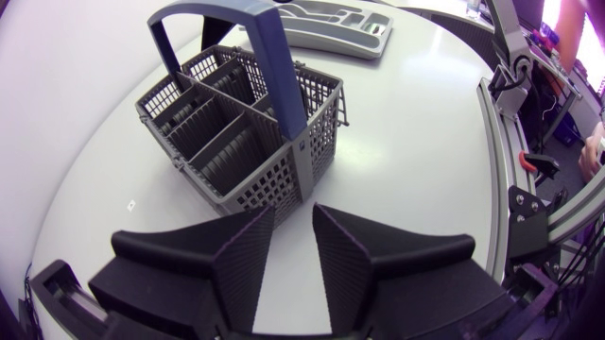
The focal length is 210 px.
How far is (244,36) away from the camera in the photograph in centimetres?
56.5

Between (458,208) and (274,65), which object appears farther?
(458,208)

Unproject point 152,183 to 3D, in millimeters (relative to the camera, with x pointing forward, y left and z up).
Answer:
(292, 228, -47)

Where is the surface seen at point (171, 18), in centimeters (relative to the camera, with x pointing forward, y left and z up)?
(53.4, 41.5, 46.2)

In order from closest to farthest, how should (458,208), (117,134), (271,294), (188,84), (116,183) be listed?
(271,294) < (458,208) < (188,84) < (116,183) < (117,134)

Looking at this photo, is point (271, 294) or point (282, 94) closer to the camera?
point (282, 94)

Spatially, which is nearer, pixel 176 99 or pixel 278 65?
pixel 278 65

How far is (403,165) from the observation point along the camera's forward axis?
25.8 cm

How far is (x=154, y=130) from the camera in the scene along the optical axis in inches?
7.88

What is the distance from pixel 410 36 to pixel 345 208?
545mm

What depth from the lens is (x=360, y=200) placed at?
241 mm

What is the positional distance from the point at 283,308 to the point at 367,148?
0.742 feet

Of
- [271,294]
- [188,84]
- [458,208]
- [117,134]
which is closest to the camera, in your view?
[271,294]

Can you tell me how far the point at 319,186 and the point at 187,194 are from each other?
18.2cm

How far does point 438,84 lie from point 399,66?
9.3cm

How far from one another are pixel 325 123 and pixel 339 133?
102mm

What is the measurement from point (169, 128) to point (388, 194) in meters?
0.289

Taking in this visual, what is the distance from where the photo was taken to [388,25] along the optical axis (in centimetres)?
46.4

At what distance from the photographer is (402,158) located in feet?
0.868

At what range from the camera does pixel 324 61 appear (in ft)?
1.390

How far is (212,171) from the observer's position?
0.662 feet

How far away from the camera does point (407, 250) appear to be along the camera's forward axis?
0.041 meters

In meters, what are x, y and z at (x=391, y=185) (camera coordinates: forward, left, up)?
(0.245, -0.122, -0.039)
